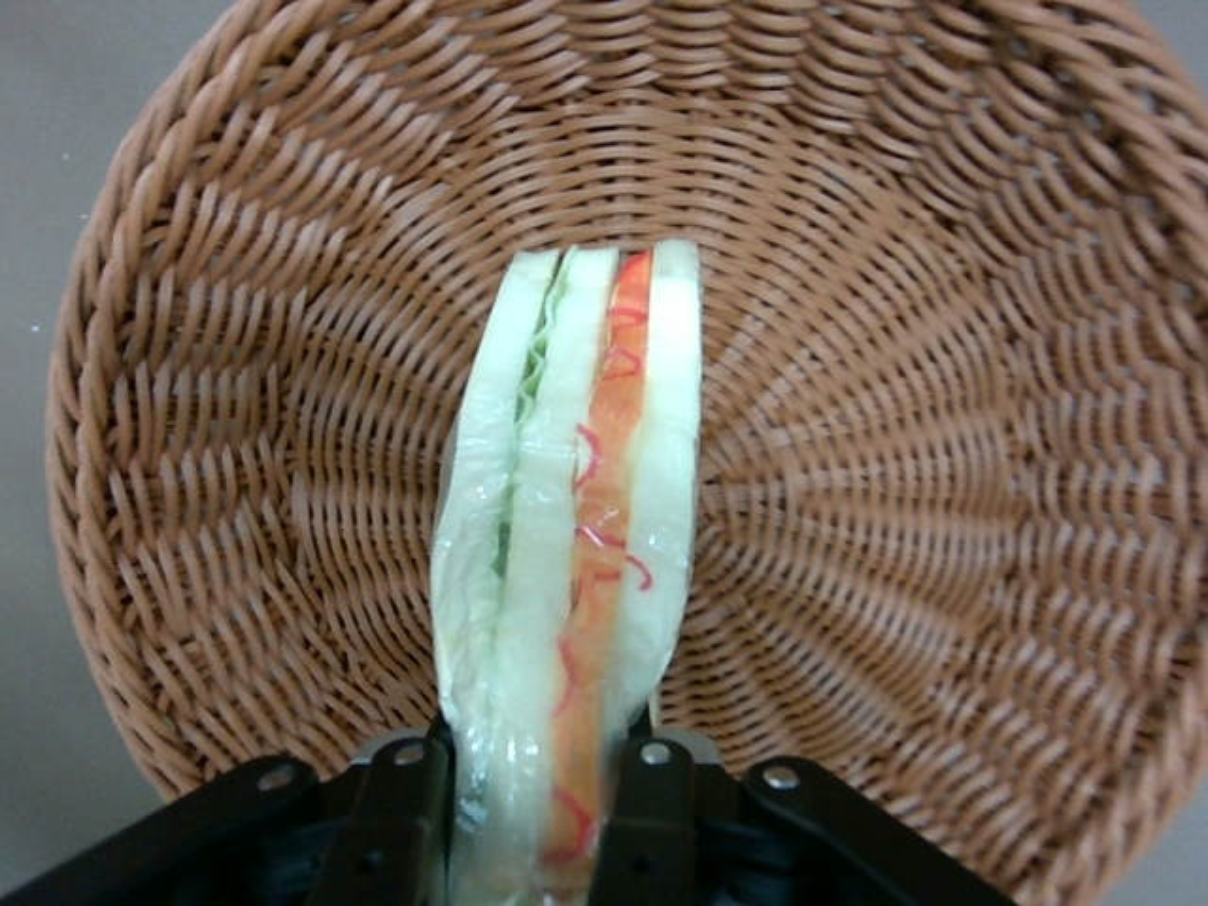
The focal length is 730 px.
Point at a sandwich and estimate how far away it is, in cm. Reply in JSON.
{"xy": [567, 604], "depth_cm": 13.7}
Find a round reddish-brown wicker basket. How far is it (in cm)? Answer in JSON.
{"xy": [246, 416], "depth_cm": 21.1}
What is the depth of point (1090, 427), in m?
0.192
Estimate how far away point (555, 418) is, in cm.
15.2
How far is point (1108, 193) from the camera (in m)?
0.163
